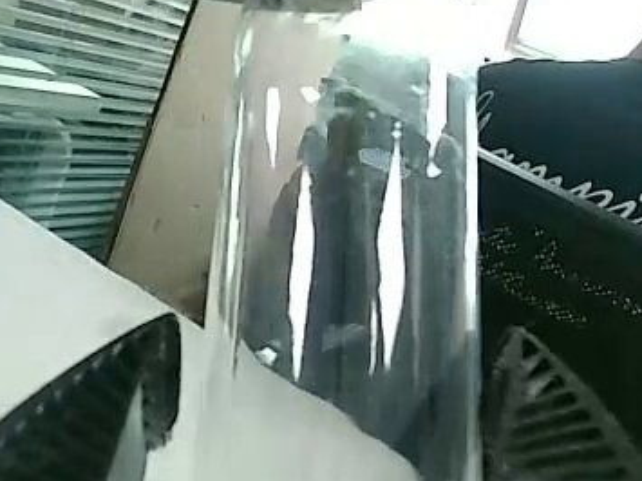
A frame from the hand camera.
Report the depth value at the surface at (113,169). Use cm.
about 150.9 centimeters
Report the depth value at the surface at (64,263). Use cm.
about 57.2 centimeters
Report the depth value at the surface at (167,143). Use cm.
about 154.4 centimeters
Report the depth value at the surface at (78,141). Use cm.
about 139.9 centimeters
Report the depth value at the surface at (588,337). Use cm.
about 64.8 centimeters
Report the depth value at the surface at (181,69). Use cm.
about 147.2 centimeters
